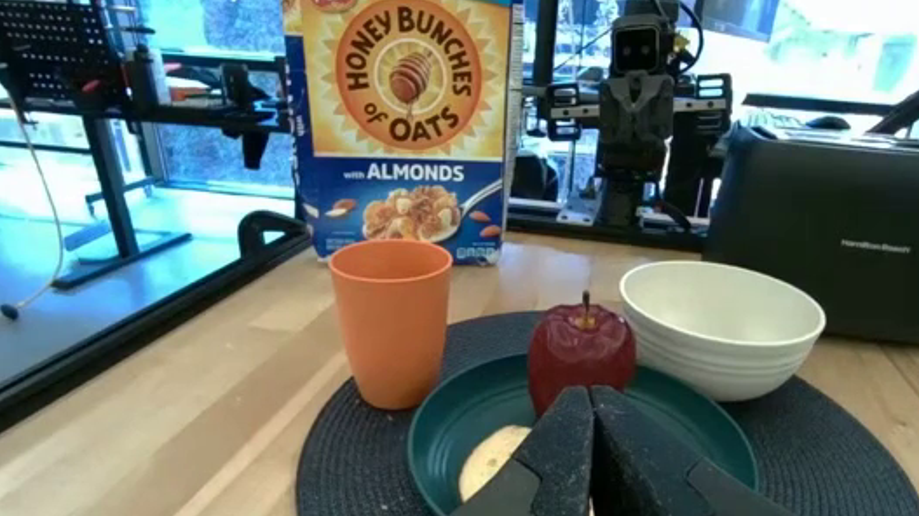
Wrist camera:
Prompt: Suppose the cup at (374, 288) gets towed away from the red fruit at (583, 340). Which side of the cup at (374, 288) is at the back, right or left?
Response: right

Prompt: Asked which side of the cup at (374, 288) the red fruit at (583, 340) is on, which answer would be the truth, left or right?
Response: right

